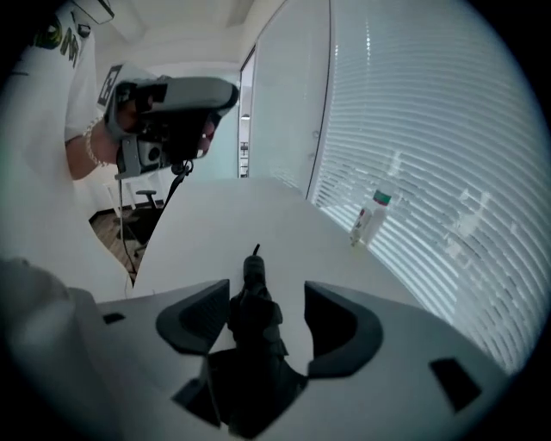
distance from camera to the bottle located at (372, 216)? -> The camera sees the bottle located at (372, 216) at a depth of 26.9cm.
distance from camera to pixel (351, 219)? -> The camera sees pixel (351, 219) at a depth of 43.6cm.
distance from camera to pixel (165, 238)? -> The camera sees pixel (165, 238) at a depth of 27.8cm.
